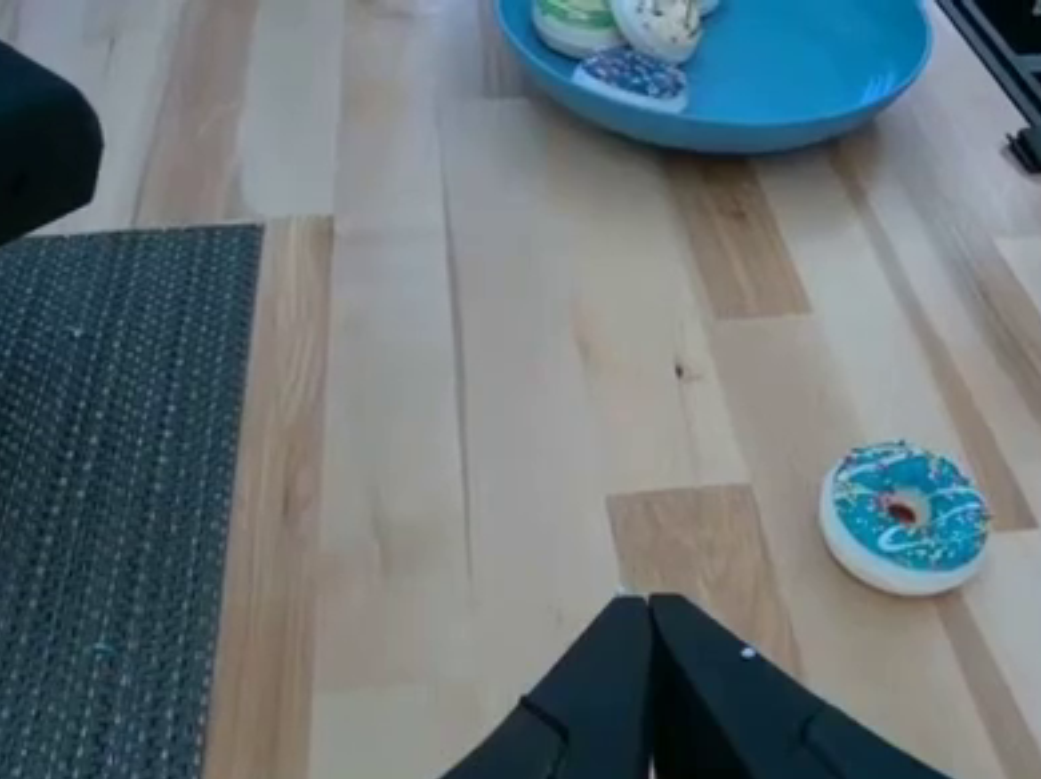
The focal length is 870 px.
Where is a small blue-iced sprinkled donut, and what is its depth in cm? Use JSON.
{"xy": [903, 516], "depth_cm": 25.2}
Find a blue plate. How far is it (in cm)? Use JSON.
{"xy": [802, 65], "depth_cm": 41.6}
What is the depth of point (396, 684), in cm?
23.1
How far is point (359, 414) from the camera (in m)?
0.285
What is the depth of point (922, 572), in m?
0.241
